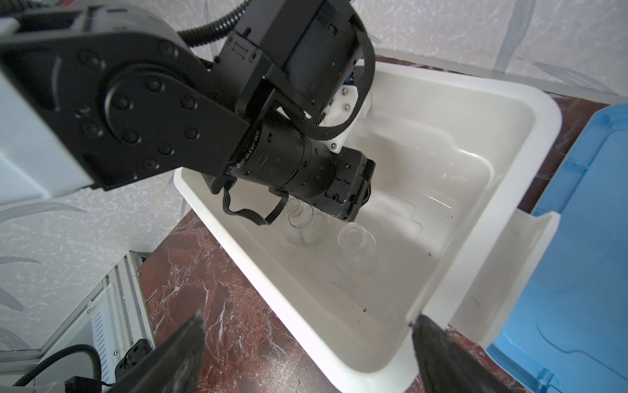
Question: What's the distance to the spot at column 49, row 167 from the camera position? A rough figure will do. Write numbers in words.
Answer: Nine centimetres.

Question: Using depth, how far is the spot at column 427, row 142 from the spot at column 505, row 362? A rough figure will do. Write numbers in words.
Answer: Twenty-two centimetres.

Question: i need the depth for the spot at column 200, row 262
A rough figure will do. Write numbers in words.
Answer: Forty-four centimetres.

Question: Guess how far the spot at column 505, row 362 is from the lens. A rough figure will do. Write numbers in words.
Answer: Twenty-two centimetres.

